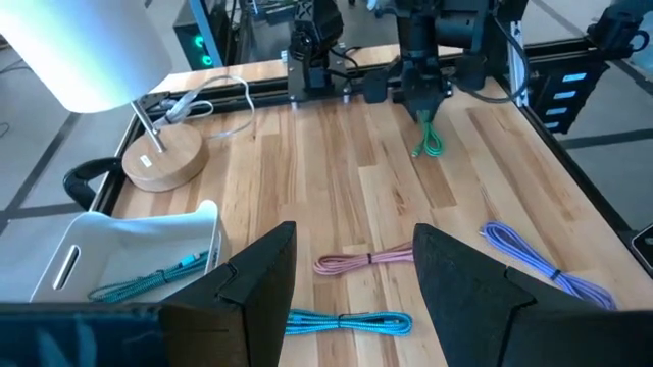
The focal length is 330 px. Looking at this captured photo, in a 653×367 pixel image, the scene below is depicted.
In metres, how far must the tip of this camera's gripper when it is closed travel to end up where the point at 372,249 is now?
0.357

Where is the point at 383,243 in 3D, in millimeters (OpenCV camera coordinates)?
(76, 79, 461)

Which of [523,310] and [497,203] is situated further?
[497,203]

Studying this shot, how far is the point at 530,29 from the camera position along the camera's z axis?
2.700m

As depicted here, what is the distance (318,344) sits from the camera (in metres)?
0.380

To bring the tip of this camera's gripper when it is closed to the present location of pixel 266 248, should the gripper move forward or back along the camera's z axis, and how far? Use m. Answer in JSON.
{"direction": "back", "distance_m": 0.026}

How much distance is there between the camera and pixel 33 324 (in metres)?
0.034

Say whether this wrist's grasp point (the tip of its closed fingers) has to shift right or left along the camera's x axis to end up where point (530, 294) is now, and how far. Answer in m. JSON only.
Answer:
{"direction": "right", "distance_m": 0.028}

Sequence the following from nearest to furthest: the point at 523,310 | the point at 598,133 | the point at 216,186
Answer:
the point at 523,310
the point at 216,186
the point at 598,133

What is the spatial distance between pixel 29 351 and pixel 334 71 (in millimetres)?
677

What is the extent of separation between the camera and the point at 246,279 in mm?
68

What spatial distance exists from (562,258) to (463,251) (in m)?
0.436

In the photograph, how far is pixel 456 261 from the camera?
78 mm

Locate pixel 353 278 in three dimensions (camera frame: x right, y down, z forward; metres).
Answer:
(0.032, 0.120, 0.430)

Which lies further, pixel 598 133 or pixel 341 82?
pixel 598 133

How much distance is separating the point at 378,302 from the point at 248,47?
2.532 m

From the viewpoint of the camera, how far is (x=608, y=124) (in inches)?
69.31

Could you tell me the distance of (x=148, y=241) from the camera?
18.80 inches

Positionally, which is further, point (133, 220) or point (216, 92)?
point (216, 92)

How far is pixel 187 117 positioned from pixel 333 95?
0.304 meters

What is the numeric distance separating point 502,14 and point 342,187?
1.454ft

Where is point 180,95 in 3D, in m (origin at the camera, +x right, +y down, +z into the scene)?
(-0.328, -0.201, 0.725)

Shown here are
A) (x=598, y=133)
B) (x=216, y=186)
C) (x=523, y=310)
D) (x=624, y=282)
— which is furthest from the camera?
(x=598, y=133)

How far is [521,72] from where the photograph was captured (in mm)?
621

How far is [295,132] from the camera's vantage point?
0.639m

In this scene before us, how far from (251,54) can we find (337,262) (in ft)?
7.825

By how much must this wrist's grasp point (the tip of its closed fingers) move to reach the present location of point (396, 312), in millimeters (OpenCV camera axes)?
(69, 128, 275)
